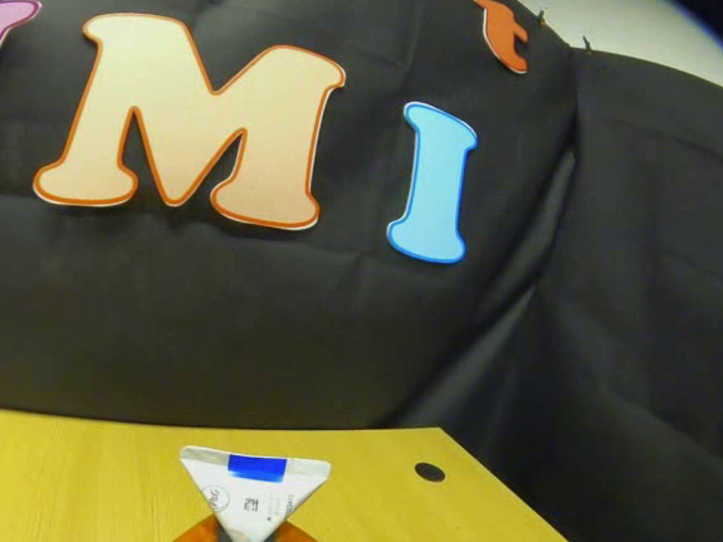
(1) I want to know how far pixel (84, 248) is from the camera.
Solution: About 37.0 centimeters.
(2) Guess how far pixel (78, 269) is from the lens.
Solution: Pixel (78, 269) sits about 37.0 centimeters away.
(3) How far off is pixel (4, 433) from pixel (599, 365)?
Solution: It comes to 92.8 centimeters.
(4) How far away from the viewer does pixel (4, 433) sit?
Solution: It's 30.0 centimeters away.
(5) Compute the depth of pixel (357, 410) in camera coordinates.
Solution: 62.2 centimeters.
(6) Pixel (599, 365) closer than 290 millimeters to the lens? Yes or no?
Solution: No
